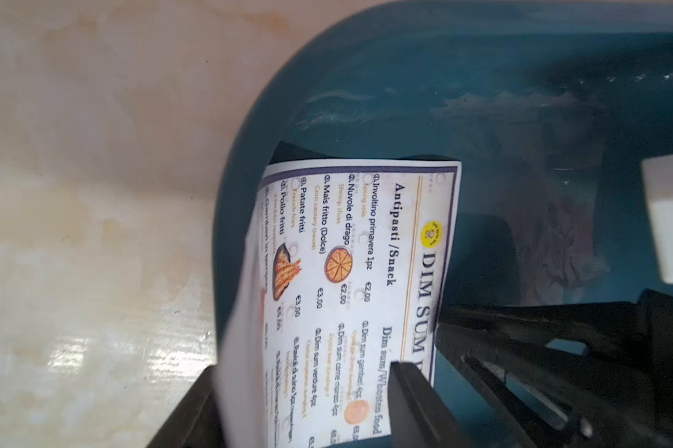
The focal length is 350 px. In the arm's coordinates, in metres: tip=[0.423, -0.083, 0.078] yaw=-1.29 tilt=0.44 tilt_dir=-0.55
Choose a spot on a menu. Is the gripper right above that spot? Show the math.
Menu: pixel (354, 231)
Spot straight below the gripper: (263, 292)
Offset right in the picture ≈ 0.042 m
Offset up in the picture ≈ 0.021 m
Picture right, in the arm's axes = (cos(yaw), sin(yaw)) = (cos(-1.29), sin(-1.29)) = (0.277, -0.961)
Picture up, in the arm's axes = (-sin(yaw), cos(yaw)) = (0.961, 0.277)
Move = offset right · picture right + offset up · picture up = 0.042 · (0.277, -0.961) + 0.021 · (0.961, 0.277) = (0.032, -0.035) m
Target = tip + move = (0.423, -0.083) + (0.032, -0.035) = (0.455, -0.118) m
Distance to move = √(0.032² + (-0.035)²) = 0.047 m
Lined up (within 0.02 m)? 0.047 ≥ 0.02, so no
